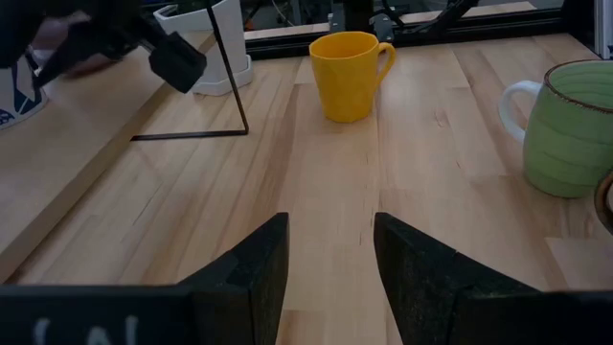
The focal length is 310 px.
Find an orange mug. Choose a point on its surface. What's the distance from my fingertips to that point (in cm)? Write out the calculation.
Where the fingertips would meet: pixel (337, 230), depth: about 11.0 cm
Orange mug: pixel (347, 73), depth: about 37.8 cm
Ahead = object depth - fingertip depth = 37.8 - 11.0 = 26.8 cm
Right of the fingertips: about 3.7 cm
Down from the fingertips: about -14.4 cm
Total distance = sqrt(ahead^2 + right^2 + down^2) = sqrt(26.8^2 + 3.7^2 + (-14.4)^2) = 30.6 cm
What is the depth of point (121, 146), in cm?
22.2
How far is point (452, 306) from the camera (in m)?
0.06
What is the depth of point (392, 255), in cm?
8.8
